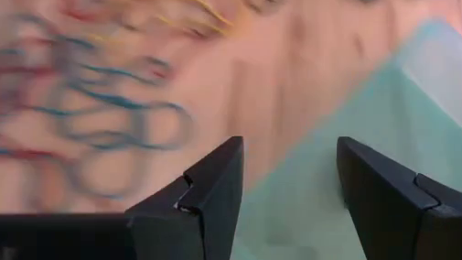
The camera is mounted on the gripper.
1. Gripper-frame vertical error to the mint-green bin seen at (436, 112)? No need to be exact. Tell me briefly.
Move the gripper 6 cm down.
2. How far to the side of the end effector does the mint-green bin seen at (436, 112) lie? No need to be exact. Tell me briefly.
Looks like 16 cm to the right.
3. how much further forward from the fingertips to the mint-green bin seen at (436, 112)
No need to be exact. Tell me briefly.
19 cm ahead.
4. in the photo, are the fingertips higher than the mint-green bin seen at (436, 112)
No.
